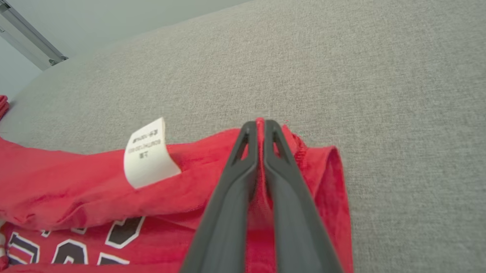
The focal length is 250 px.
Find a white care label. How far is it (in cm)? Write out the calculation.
Location: (148, 152)
Opposite edges: (138, 129), (156, 182)
Size in the image = √((156 − 138)² + (182 − 129)²) = 56 px
True size ≈ 2.9 cm
Depth = focal length × true size / size in the image = 250 × 2.9 / 56 = 12.9 cm
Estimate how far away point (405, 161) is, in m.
0.144
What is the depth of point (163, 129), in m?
0.122
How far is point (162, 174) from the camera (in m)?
0.125
